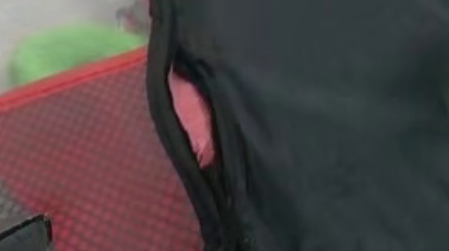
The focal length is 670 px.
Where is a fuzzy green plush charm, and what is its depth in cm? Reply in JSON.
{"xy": [57, 51], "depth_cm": 29.5}
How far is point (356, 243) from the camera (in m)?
0.217
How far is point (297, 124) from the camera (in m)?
0.257
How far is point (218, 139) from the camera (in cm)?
25.0
